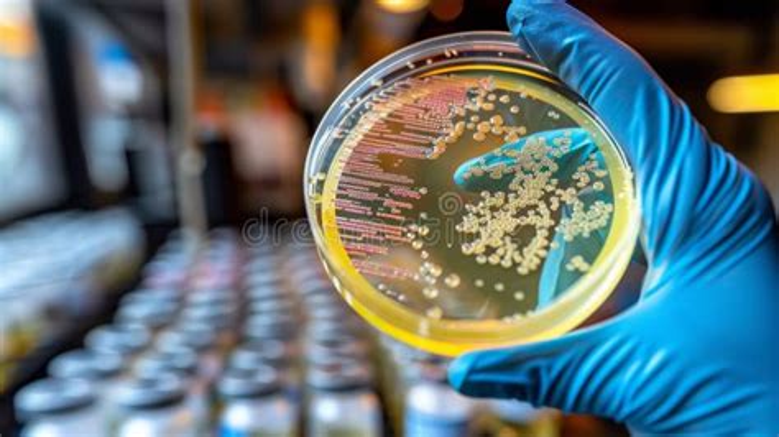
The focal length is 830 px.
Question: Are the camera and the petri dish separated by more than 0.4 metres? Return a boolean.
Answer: false

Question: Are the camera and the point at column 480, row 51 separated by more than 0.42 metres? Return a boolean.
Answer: false

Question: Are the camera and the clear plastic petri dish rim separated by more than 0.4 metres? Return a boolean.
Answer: false

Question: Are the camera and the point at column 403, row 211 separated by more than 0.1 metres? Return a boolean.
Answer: true

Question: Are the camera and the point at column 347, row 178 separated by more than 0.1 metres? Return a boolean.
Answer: true

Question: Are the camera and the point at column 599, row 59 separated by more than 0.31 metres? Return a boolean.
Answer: false

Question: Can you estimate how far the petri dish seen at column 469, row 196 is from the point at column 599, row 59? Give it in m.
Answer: 0.048 metres

